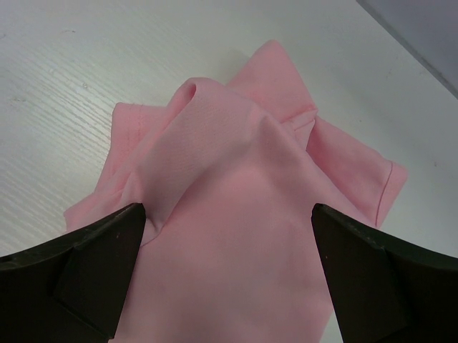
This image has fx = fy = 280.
Input: Along the viewing direction, how far away is the pink cloth at 227,166?
A: 7.4 cm
B: 15.2 cm
Output: B
